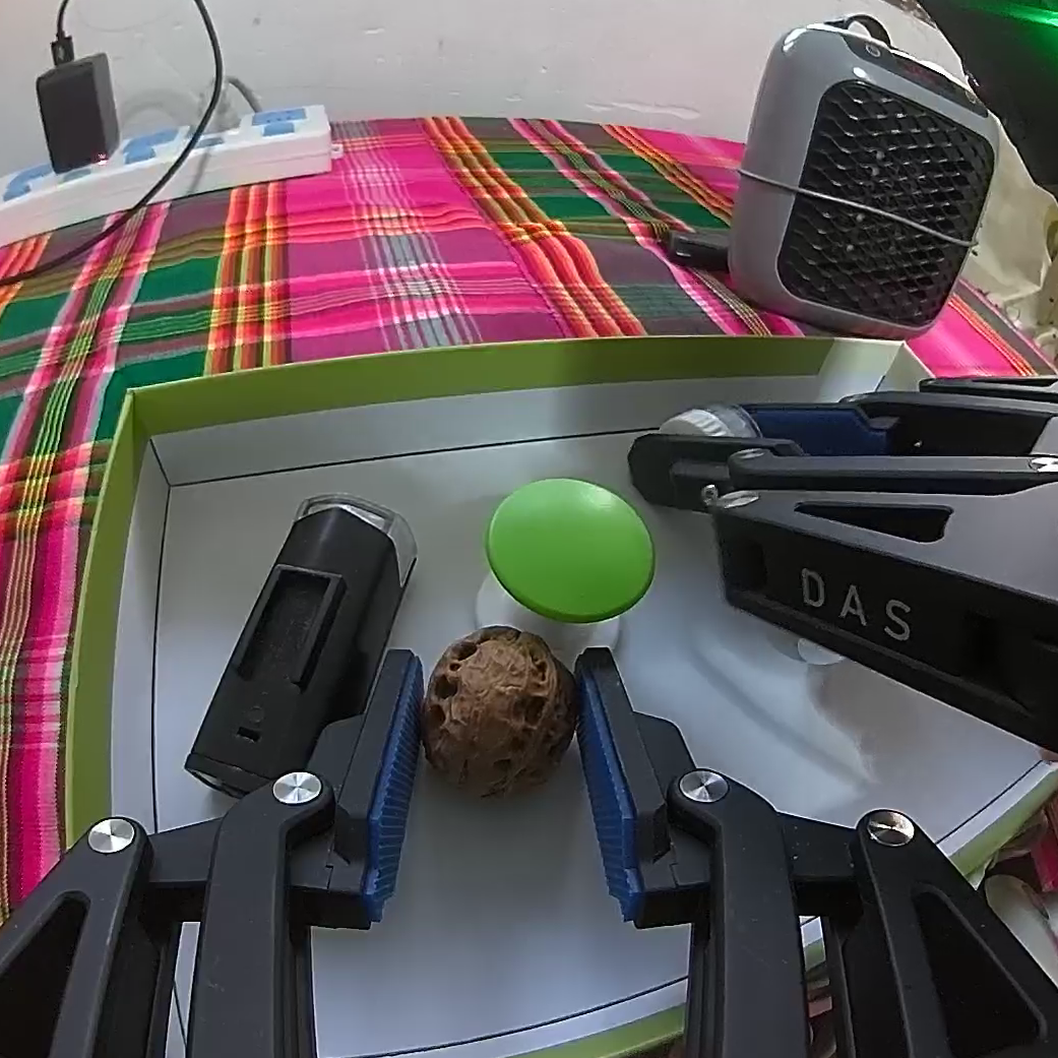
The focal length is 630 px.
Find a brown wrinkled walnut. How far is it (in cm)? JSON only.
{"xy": [499, 699], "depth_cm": 10.1}
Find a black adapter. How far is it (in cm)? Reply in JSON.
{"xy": [76, 89], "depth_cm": 22.7}
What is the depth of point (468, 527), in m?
0.15
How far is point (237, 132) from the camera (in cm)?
28.9
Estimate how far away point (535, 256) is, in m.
0.25
